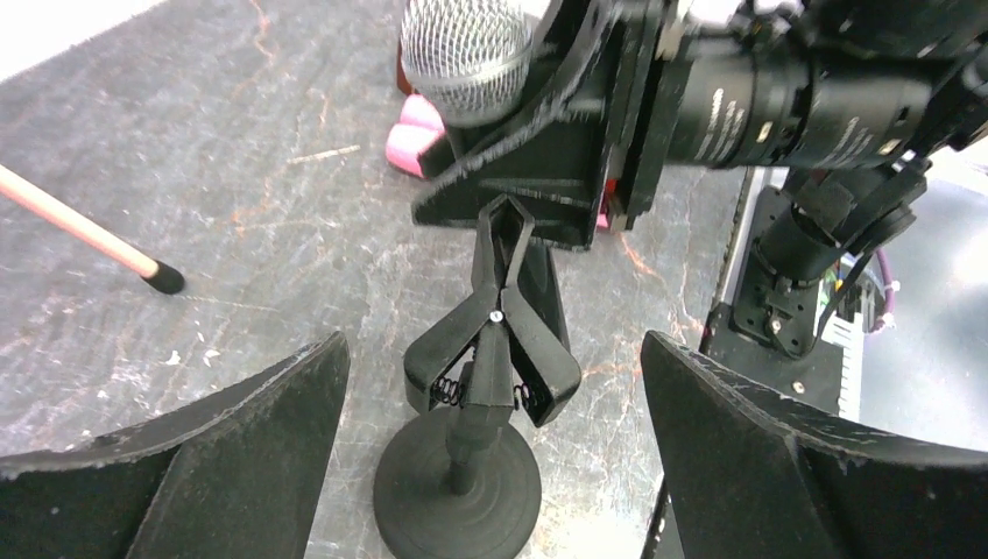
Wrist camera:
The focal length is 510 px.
does the black clip stand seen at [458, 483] fall within 9 cm of gripper tips no
